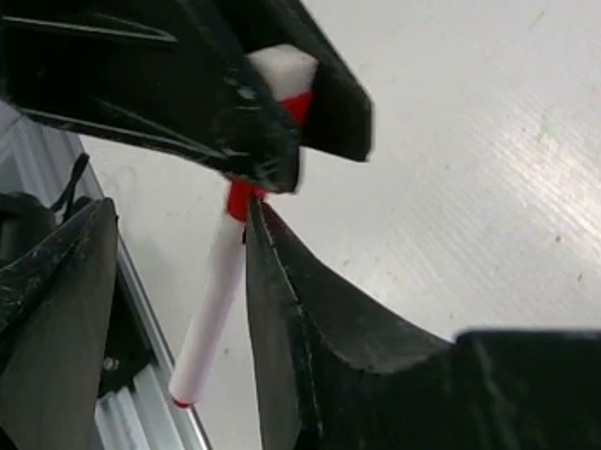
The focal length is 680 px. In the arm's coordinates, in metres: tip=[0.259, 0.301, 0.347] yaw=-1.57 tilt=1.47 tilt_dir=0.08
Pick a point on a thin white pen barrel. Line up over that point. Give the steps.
Thin white pen barrel: at (229, 255)
Spot straight below the gripper: (224, 240)
Gap right in the picture ≈ -0.002 m
Gap up in the picture ≈ -0.001 m
Picture right, in the arm's axes = (cos(yaw), sin(yaw)) = (cos(-1.57), sin(-1.57)) = (0.001, -1.000)
Picture up, in the arm's axes = (-sin(yaw), cos(yaw)) = (1.000, 0.001)
Move = gap right · picture right + gap up · picture up = -0.002 · (0.001, -1.000) + (-0.001) · (1.000, 0.001) = (-0.001, 0.002) m
New position = tip + move = (0.259, 0.301) + (-0.001, 0.002) = (0.258, 0.303) m
Distance to move = √((-0.001)² + 0.002²) = 0.002 m
Lined up to begin with (within 0.02 m)? 0.002 < 0.02, so yes
